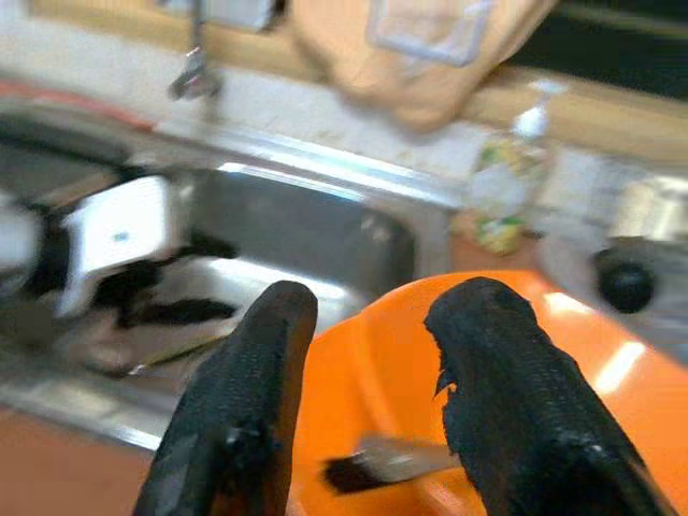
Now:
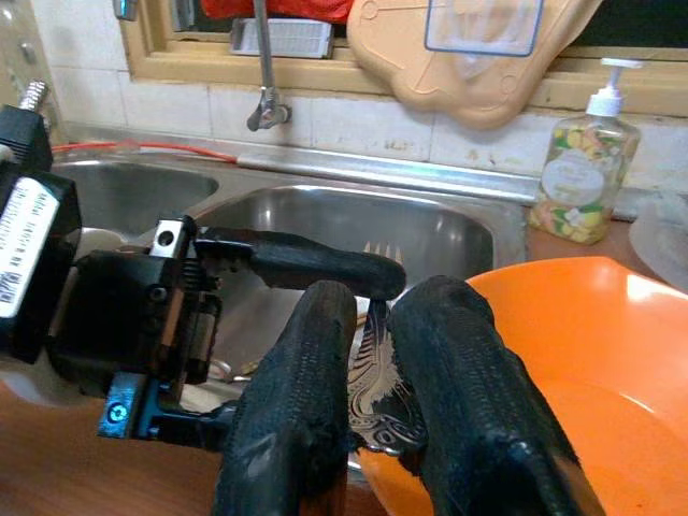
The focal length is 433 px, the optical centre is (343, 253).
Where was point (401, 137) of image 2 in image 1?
[335, 127]
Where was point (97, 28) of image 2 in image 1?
out of view
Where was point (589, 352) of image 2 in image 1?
hidden
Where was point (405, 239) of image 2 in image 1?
[331, 232]
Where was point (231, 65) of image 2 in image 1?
[154, 21]
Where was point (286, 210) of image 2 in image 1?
[207, 190]
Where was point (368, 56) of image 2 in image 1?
[308, 39]
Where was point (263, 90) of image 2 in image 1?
[190, 56]
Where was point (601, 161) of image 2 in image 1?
[522, 178]
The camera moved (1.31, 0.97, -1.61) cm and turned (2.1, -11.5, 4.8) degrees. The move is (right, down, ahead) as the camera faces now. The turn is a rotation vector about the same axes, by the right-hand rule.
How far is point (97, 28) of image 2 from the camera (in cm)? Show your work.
In image 1: out of view, so can't triangulate
Estimated depth ~ 75.4 cm
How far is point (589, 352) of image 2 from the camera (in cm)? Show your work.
In image 1: hidden, so can't triangulate
Estimated depth ~ 26.0 cm
